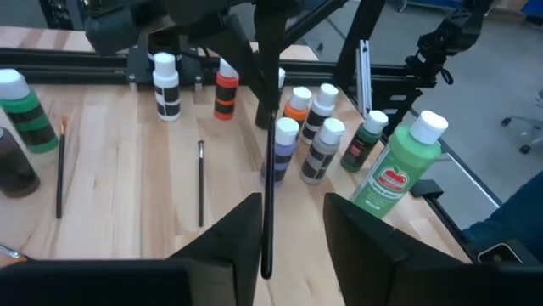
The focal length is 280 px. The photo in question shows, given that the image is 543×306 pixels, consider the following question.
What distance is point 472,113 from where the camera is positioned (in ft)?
8.135

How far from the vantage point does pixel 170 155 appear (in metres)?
0.383

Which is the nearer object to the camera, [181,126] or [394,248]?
[394,248]

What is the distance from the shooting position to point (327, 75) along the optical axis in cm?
60.3

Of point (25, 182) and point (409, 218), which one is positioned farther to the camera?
point (409, 218)

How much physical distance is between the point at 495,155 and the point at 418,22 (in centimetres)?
284.3

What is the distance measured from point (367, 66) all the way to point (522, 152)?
2.425m

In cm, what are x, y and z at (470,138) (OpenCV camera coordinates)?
(157.7, -13.4, 217.7)

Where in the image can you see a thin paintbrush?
[271,161]

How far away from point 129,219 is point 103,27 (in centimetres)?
21.9

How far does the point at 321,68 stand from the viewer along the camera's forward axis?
612 mm

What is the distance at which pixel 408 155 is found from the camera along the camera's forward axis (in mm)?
276

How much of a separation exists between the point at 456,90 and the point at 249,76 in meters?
3.221

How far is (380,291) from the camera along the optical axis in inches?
2.52

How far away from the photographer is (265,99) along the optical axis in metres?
0.208

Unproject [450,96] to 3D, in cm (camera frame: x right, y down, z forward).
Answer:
(171.9, -57.2, 263.5)

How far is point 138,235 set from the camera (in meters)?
0.297

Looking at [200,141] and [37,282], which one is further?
[200,141]
